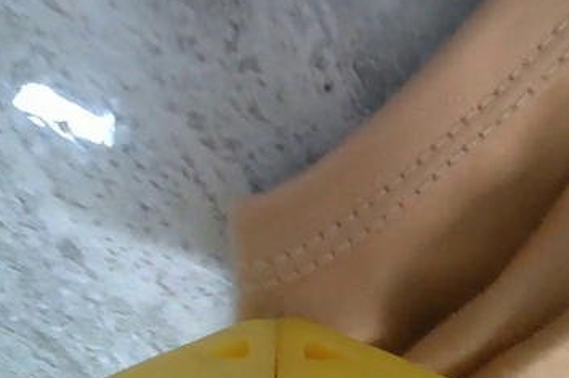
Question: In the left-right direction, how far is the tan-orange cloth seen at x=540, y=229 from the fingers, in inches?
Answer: right: 1.5

